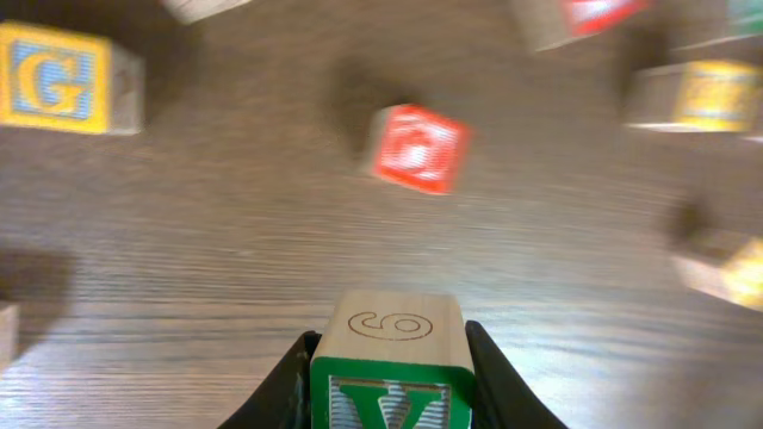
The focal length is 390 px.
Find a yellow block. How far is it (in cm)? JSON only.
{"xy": [719, 91], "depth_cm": 17.7}
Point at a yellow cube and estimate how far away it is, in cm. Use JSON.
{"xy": [69, 75], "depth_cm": 11.7}
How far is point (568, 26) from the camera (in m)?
0.177
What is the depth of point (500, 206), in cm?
18.7
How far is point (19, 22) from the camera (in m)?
0.138
